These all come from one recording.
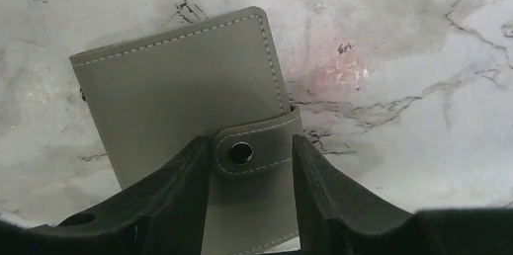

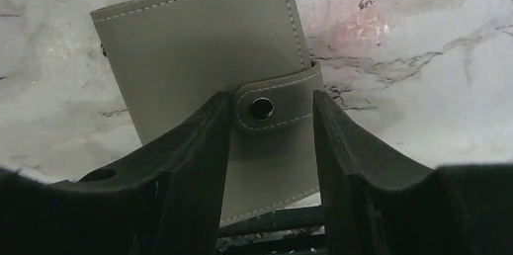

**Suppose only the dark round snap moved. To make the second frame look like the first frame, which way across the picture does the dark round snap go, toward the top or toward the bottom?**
toward the bottom

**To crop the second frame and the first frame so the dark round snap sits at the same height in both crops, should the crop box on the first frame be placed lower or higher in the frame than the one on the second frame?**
lower

